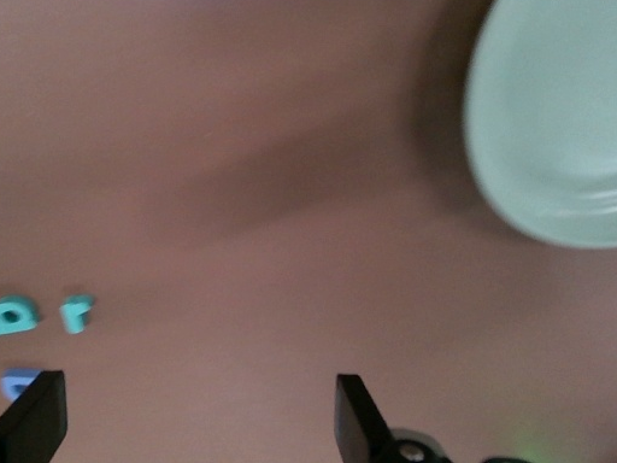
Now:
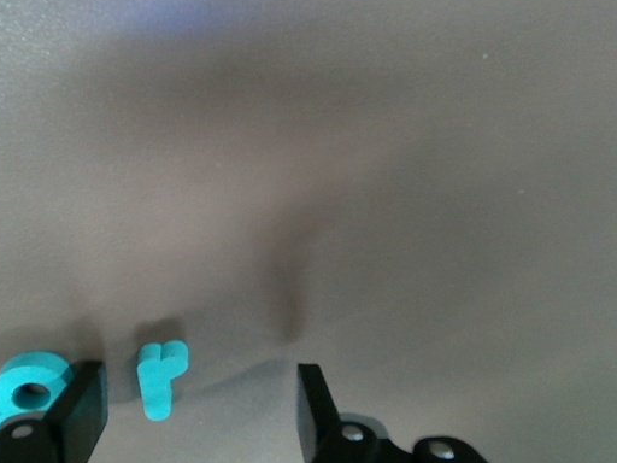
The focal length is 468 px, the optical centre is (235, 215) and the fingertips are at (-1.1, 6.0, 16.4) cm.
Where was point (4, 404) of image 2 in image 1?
out of view
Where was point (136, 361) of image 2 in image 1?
[60, 305]
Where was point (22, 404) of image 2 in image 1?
[6, 319]
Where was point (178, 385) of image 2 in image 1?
[87, 316]
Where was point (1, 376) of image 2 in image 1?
out of view
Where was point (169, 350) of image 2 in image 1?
[78, 299]
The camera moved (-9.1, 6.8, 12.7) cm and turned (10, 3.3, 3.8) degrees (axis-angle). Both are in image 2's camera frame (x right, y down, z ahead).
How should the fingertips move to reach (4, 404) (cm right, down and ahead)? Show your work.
In image 1: out of view, so can't triangulate
Depth by eye ≈ 14.7 cm
Right of the camera ≈ -7.4 cm
Down from the camera ≈ 6.0 cm
Offset = (right, down, depth) − fingertips = (-7.4, 6.0, 14.7) − (-1.1, 6.0, 16.4) = (-6.3, 0.0, -1.7) cm
Would the fingertips close on that exact spot? no
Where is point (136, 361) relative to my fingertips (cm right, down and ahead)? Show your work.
In image 1: (60, 305)
Lens distortion: small
Without the rotation = (60, 305) rotated by (-10, -3.3, -3.8) degrees = (28, 410)
Shift in x = 28 − 136 = -108 px
Pixels from centre = 28 − 235 = -207 px
Depth = (focal length × move right − pixels from centre × move ahead) ÷ shift = (468 × (-9.1) − (-207) × 12.7) ÷ (-108) = (-4258.8 − (-2628.9)) ÷ (-108) = -1629.9 ÷ (-108) = 15.1 cm
Right of the camera = (x − centre x) × depth ÷ focal length = (136 − 235) × 15.1 ÷ 468 = -3.2 cm
Down from the camera = (y − centre y) × depth ÷ focal length = (361 − 215) × 15.1 ÷ 468 = 4.7 cm
Offset = (right, down, depth) − fingertips = (-3.2, 4.7, 15.1) − (-1.1, 6.0, 16.4) = (-2.1, -1.3, -1.3) cm
Would the fingertips close on that exact spot? maybe
